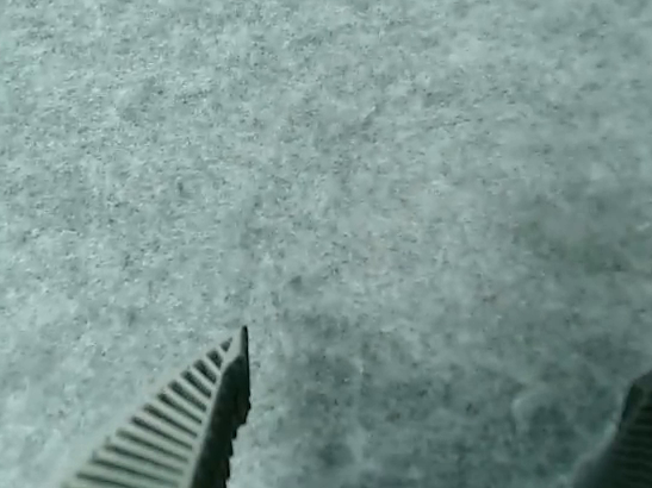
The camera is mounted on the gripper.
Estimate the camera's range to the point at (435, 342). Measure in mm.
149

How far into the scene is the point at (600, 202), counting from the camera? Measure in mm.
158

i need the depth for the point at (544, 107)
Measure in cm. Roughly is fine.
17

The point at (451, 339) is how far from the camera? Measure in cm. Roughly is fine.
15

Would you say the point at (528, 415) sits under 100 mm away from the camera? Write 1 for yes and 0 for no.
0

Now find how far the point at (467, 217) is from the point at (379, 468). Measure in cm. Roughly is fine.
7

